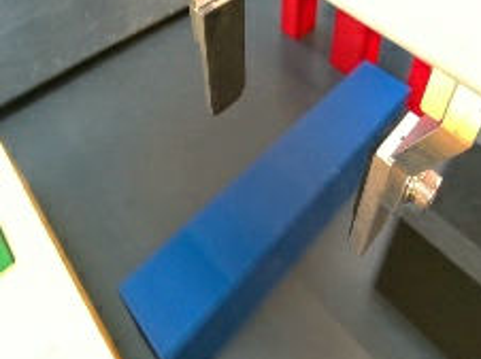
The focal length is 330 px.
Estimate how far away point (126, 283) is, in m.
0.152
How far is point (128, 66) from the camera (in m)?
0.299
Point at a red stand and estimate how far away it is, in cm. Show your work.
Pixel: (299, 5)
Endpoints: (282, 7), (316, 7)
Size in pixels = 316 - 282 = 34 px
Physical size ≈ 3.4 cm
Depth = focal length * physical size / size in pixels = 330 * 3.4 / 34 = 33.0 cm
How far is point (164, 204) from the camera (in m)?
0.222
